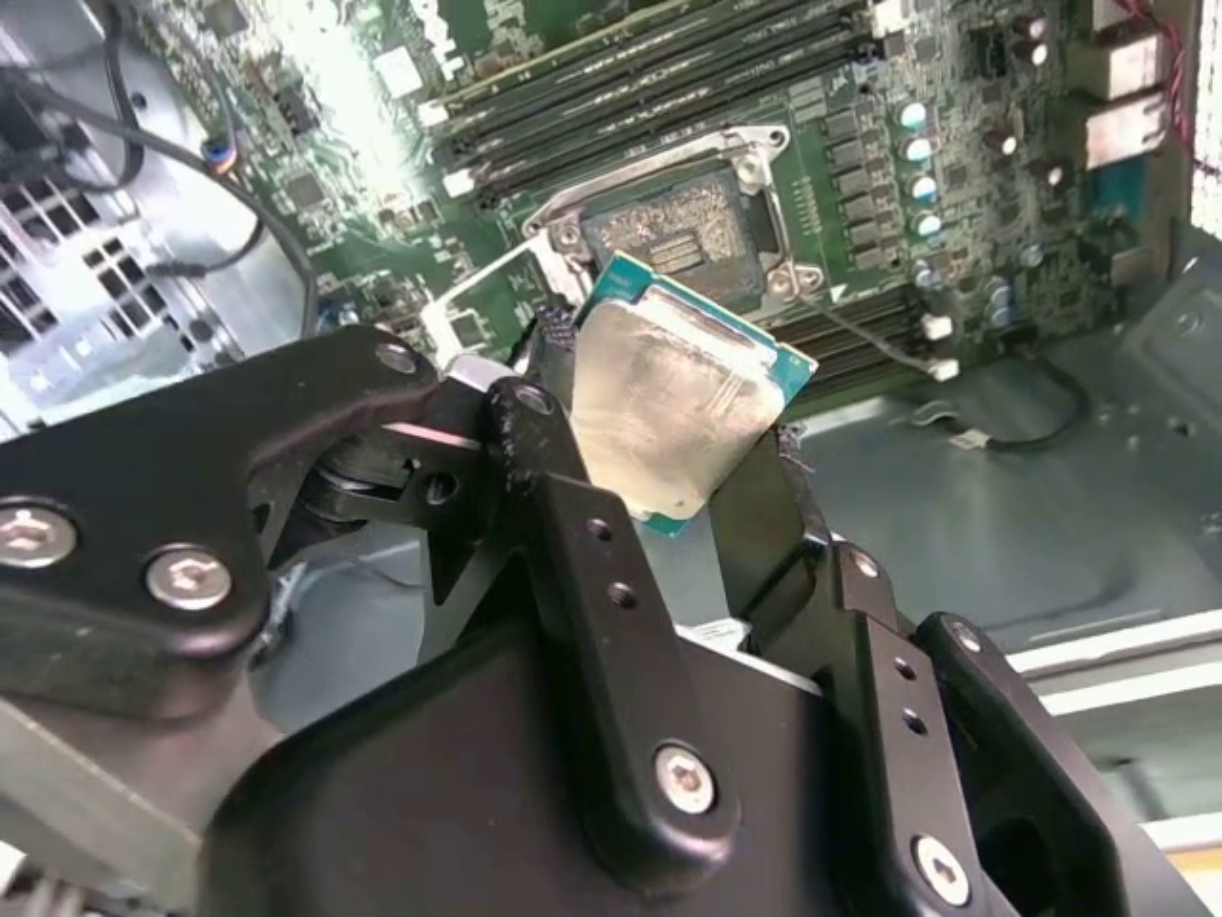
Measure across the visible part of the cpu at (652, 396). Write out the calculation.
Physical size ≈ 3.9 cm
Edge pixels: (576, 352), (746, 450)
Size in pixels = √((746 - 576)² + (450 - 352)²) = 196 px
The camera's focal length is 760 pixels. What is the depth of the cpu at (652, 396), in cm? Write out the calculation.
Distance from the camera = focal length × physical size / size in pixels = 760 × 3.9 / 196 = 15.1 cm
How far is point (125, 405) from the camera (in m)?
0.073
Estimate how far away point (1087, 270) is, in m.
0.292
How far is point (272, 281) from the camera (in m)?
0.317
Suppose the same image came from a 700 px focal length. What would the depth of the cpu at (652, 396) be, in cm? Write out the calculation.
Distance from the camera = focal length × physical size / size in pixels = 700 × 3.9 / 196 = 13.9 cm
